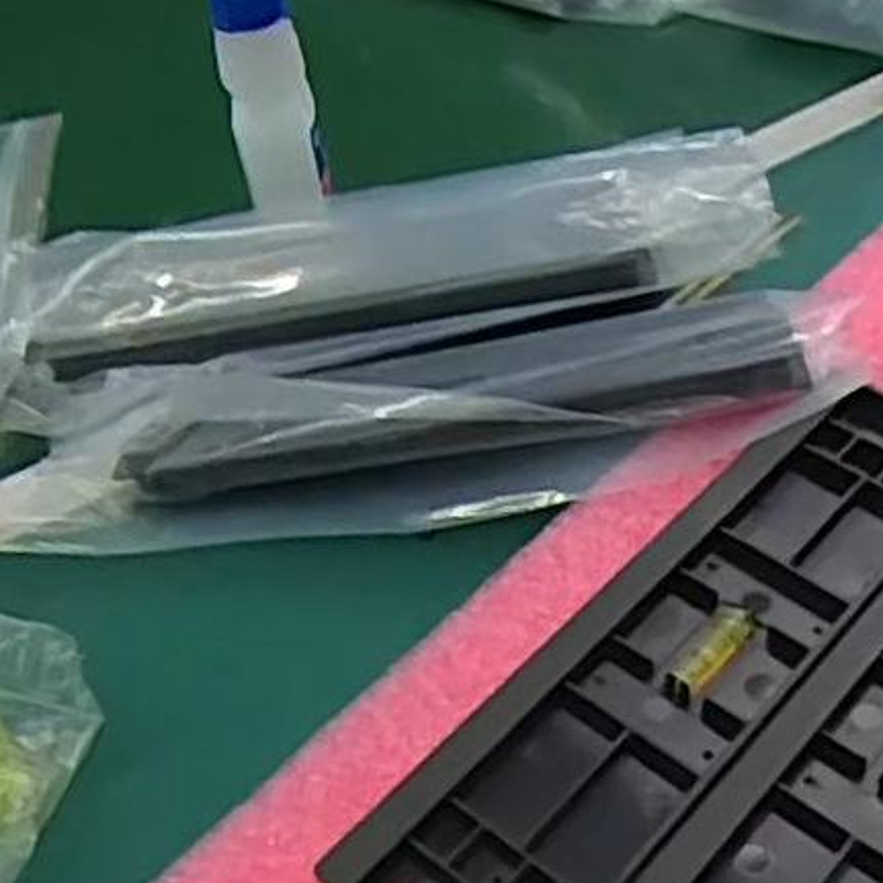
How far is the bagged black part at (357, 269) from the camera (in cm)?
33.0
